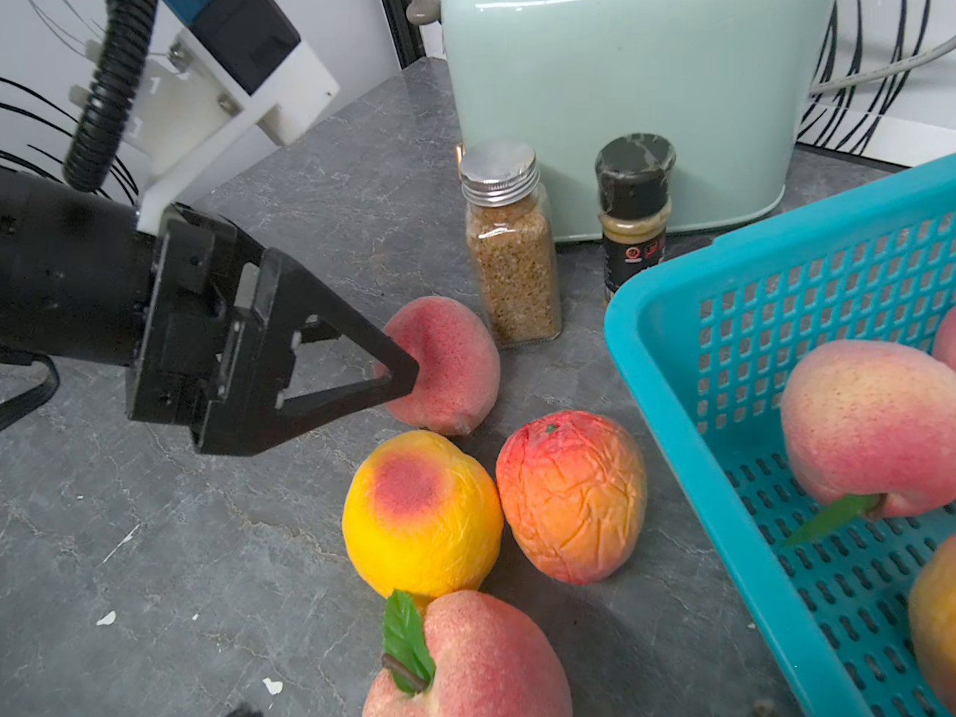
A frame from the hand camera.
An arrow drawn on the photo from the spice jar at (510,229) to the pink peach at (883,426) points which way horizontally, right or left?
right

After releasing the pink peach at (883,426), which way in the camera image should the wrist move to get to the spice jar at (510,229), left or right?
left

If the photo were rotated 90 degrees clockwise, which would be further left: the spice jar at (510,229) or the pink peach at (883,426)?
the pink peach

